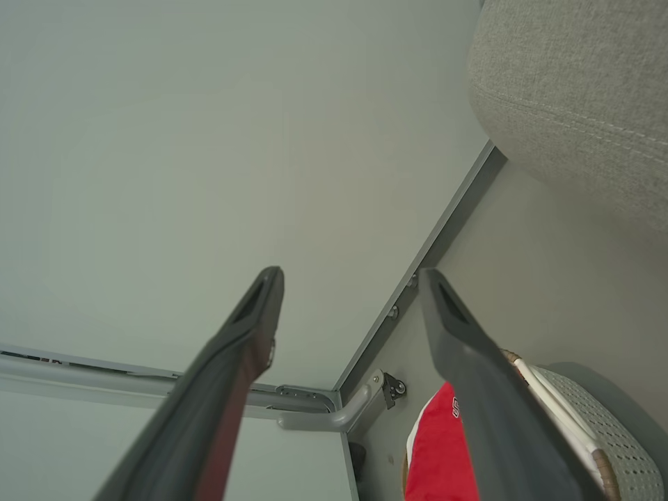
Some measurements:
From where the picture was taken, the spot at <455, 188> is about 68.4 centimeters away.
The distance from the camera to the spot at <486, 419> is 6.5 centimeters.
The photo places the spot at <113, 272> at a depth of 65.9 centimeters.
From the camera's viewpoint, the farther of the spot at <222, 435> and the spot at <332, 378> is the spot at <332, 378>.
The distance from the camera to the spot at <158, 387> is 76.1 centimeters.
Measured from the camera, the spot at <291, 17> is 49.6 centimeters away.
